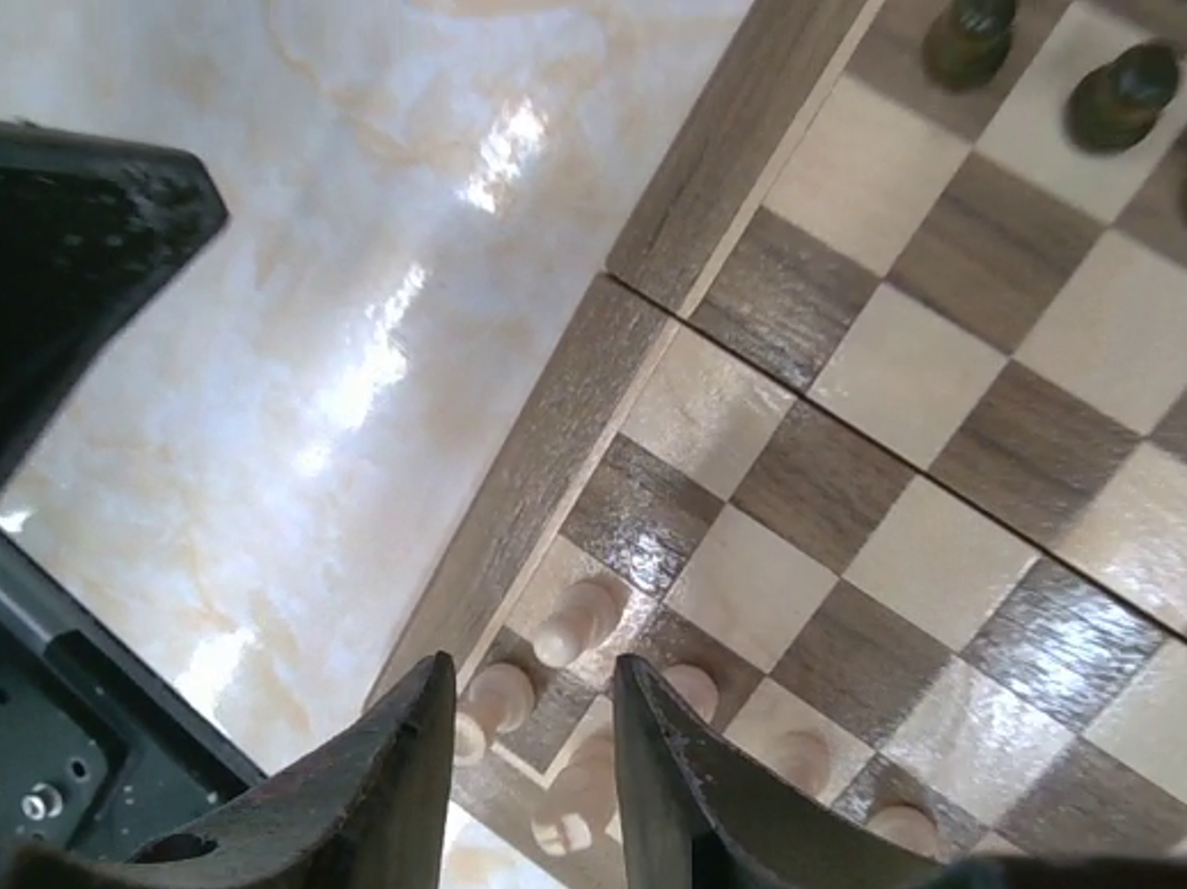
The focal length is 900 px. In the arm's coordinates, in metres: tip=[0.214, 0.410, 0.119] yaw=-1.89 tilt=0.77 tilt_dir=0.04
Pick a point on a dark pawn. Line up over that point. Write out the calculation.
Dark pawn: pixel (1114, 106)
Spot straight below the gripper: (638, 591)
Offset right in the image ≈ 0.087 m
Offset up in the image ≈ 0.096 m
Image right, in the arm's axes = (cos(yaw), sin(yaw)) = (cos(-1.89), sin(-1.89)) = (-0.314, -0.949)
Image up, in the arm's axes = (-sin(yaw), cos(yaw)) = (0.949, -0.314)
Move = offset right * image right + offset up * image up = 0.087 * (-0.314, -0.949) + 0.096 * (0.949, -0.314) = (0.064, -0.113) m
New position = tip + move = (0.214, 0.410) + (0.064, -0.113) = (0.278, 0.297) m
Length of the move = sqrt(0.064^2 + (-0.113)^2) = 0.130 m
Lined up already (within 0.02 m)? 0.130 >= 0.02, so no
